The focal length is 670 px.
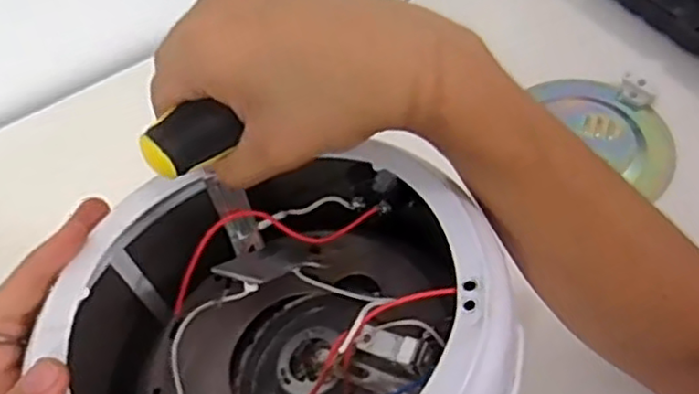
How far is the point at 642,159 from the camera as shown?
512mm

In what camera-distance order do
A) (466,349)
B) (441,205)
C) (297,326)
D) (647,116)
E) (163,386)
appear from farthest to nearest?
(647,116), (297,326), (163,386), (441,205), (466,349)

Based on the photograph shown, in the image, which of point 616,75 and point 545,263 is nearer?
point 545,263

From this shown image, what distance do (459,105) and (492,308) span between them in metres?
0.087

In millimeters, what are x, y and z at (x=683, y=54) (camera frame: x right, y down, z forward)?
(299, -127, 556)

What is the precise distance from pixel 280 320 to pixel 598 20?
42.0 centimetres

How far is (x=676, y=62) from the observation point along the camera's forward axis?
1.818 ft

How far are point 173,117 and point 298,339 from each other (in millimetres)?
142

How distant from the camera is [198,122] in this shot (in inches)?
11.56

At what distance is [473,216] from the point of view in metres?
0.309

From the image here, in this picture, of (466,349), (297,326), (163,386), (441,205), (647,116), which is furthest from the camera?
(647,116)

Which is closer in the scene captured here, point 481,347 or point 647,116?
point 481,347

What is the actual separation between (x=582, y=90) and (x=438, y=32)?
33.3cm

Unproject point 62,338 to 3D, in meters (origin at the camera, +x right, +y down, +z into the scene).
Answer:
(-0.114, 0.057, 0.303)

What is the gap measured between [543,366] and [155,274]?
9.36 inches

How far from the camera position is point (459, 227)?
0.301 metres

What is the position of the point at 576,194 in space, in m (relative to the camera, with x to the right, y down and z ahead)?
(0.107, -0.001, 0.303)

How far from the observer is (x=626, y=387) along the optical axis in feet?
1.280

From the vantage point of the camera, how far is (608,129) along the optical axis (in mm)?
526

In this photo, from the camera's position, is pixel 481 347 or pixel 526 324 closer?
pixel 481 347

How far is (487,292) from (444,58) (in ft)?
0.328

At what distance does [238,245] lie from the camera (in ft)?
1.299

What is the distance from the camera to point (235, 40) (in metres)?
0.271
